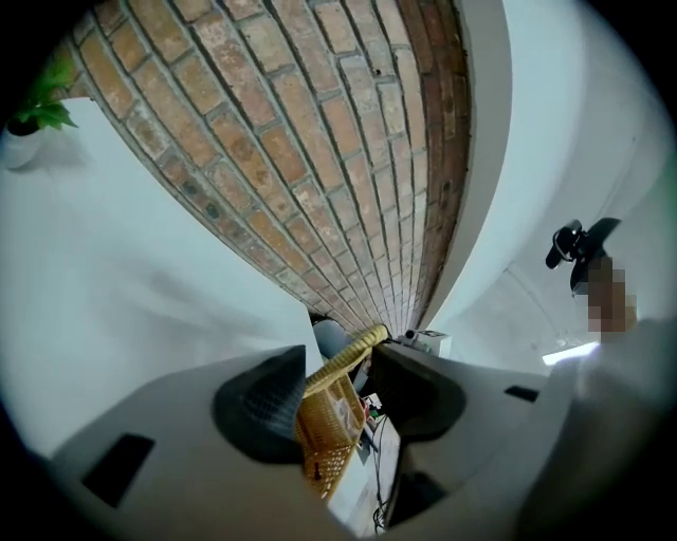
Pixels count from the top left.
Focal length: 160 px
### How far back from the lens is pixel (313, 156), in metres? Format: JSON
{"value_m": 0.257}

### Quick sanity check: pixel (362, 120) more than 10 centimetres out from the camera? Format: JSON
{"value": true}

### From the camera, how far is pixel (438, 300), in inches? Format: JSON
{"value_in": 39.6}

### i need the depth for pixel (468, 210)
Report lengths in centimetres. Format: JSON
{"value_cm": 43.8}

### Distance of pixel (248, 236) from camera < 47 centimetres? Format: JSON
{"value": true}

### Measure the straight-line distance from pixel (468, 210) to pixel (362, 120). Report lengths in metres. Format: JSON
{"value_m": 0.451}

